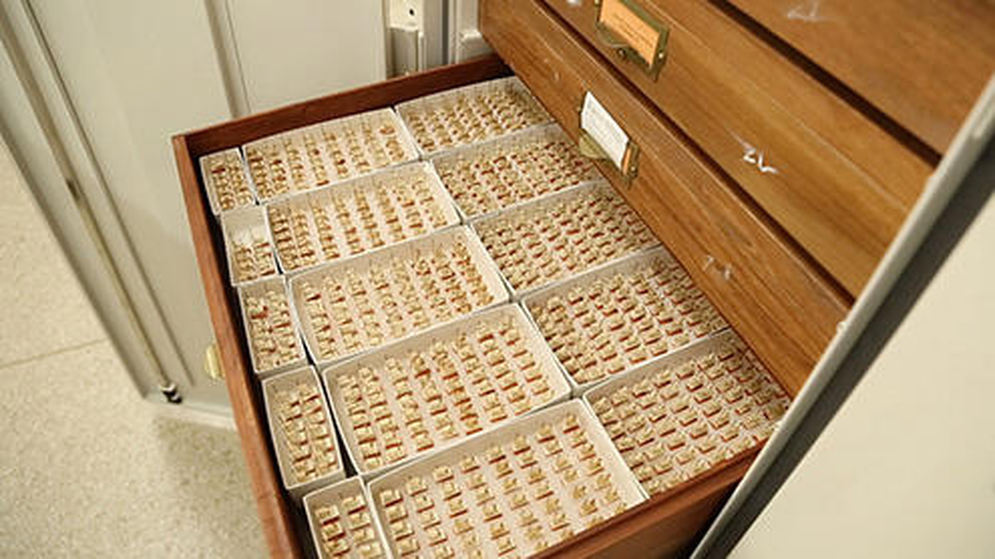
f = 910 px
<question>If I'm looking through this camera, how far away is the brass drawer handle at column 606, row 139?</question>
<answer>702 mm</answer>
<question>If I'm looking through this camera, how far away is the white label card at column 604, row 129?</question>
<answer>702 mm</answer>
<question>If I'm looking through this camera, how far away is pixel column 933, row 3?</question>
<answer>448 mm</answer>
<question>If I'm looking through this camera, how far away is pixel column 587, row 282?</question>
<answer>744 mm</answer>
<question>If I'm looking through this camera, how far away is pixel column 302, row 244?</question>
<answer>762 mm</answer>
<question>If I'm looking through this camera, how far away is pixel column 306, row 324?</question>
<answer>710 mm</answer>
